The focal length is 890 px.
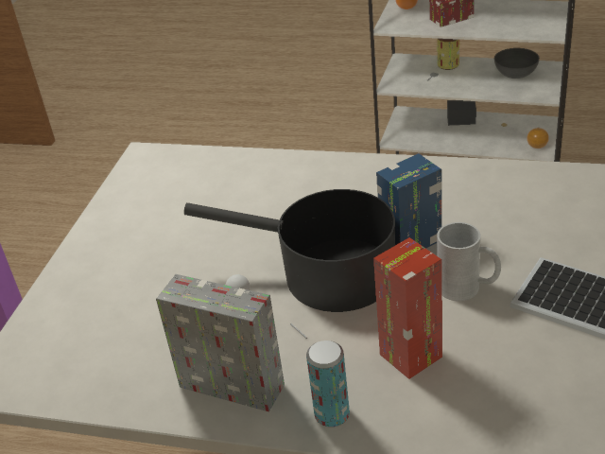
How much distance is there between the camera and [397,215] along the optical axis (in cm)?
153.5

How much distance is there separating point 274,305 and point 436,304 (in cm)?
32.6

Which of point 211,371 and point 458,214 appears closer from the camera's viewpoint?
point 211,371

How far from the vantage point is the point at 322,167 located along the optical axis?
1.851 meters

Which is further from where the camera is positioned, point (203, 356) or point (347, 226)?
point (347, 226)

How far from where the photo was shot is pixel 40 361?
1480 millimetres

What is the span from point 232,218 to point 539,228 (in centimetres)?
56.3

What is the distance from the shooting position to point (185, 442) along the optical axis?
133.3 centimetres

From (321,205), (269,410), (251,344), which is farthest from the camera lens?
(321,205)

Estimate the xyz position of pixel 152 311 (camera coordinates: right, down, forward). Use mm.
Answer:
(-262, 148, 1551)

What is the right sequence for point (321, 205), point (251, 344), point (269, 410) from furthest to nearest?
point (321, 205)
point (269, 410)
point (251, 344)

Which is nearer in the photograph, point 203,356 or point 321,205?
point 203,356

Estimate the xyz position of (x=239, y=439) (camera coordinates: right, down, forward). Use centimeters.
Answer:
(-9.3, 31.3, 131.1)

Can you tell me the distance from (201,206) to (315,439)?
18.34 inches

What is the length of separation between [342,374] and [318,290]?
251 millimetres

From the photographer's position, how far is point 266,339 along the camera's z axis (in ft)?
4.216

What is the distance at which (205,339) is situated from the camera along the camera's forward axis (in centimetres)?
129.8

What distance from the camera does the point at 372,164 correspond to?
184.4cm

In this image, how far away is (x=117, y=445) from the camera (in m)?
2.423

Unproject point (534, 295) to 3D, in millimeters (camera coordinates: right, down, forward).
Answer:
(382, 113, 1464)

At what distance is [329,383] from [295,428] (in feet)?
0.374

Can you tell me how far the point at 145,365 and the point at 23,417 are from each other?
0.203m

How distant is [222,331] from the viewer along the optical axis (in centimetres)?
127.0
